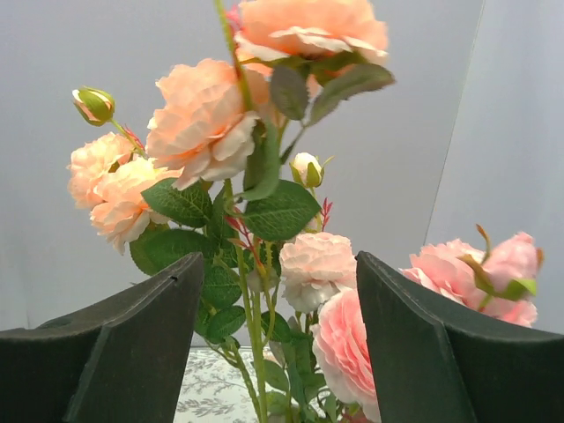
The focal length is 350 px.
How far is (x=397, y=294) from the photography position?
0.322 ft

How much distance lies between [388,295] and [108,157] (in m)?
0.244

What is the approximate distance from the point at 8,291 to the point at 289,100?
2.549 feet

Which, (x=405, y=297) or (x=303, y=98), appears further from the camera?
(x=303, y=98)

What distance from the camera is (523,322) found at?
0.545 ft

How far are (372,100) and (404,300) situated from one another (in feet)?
1.821

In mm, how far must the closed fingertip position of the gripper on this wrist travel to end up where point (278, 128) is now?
73

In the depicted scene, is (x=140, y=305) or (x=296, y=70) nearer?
(x=140, y=305)

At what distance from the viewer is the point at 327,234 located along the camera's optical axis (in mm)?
288

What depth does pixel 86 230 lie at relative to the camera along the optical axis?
645mm

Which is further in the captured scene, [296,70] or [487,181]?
[487,181]

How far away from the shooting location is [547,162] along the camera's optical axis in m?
0.405

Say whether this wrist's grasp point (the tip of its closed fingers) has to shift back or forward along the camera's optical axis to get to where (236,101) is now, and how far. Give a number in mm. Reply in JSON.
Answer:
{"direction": "forward", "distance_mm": 20}

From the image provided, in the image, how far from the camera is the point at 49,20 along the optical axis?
523 mm

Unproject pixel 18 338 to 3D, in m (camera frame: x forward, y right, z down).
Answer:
(0.047, -0.036, 0.017)

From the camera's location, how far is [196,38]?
54.5 centimetres

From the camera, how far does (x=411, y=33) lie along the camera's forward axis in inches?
21.65

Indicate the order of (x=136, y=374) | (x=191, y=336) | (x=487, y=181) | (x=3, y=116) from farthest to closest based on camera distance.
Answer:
(x=3, y=116)
(x=487, y=181)
(x=191, y=336)
(x=136, y=374)

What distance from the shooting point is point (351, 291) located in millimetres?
230

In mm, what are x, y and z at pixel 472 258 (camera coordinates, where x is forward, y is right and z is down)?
(176, 97, 22)

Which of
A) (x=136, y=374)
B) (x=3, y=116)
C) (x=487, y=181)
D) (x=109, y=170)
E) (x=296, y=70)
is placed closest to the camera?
(x=136, y=374)

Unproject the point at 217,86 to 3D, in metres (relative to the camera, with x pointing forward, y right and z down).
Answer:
(0.166, -0.031, -0.062)

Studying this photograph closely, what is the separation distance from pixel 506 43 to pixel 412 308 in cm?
55.4

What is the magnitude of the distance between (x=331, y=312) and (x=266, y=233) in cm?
6.4

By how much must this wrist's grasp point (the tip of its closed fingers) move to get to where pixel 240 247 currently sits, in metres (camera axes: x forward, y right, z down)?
(0.068, -0.025, 0.001)

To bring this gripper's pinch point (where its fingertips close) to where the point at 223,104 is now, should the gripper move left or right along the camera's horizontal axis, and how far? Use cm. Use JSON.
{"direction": "left", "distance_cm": 2.7}

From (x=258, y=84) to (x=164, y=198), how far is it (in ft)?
0.281
